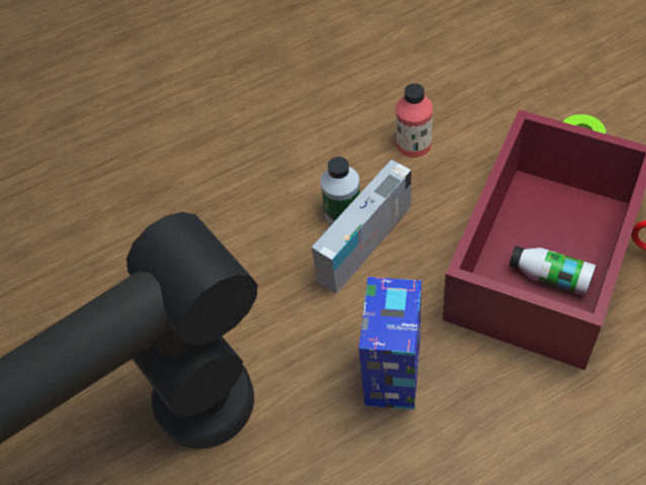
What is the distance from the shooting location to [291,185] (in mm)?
1337

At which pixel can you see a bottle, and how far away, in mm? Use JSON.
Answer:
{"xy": [414, 122], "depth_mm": 1282}

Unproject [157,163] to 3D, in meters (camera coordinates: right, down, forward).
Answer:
(-0.261, -0.126, 1.384)

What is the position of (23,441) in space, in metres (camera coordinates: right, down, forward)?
(-0.386, 0.256, 1.135)

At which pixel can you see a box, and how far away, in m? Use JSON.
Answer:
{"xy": [391, 343], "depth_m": 0.988}

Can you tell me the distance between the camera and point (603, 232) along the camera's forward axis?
1236 mm

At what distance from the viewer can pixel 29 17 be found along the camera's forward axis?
1608 mm

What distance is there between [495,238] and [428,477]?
0.37m

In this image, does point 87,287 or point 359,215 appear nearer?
point 359,215

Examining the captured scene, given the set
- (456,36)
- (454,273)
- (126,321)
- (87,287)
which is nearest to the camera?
(126,321)

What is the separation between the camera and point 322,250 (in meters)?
1.16

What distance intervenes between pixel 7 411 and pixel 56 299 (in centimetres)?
39.2

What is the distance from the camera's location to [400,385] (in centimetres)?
105.5

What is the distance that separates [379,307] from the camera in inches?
40.00

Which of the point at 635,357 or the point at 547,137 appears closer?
the point at 635,357

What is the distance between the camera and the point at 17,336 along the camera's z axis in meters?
1.22

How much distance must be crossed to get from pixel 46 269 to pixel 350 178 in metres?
0.47

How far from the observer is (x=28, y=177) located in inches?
54.70

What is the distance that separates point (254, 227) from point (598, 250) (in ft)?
1.65
